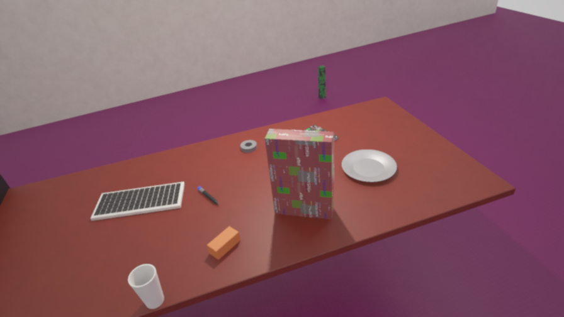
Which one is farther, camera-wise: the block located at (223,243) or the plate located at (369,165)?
plate

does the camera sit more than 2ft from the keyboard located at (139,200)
yep

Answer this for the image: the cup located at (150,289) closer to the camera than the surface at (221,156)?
yep

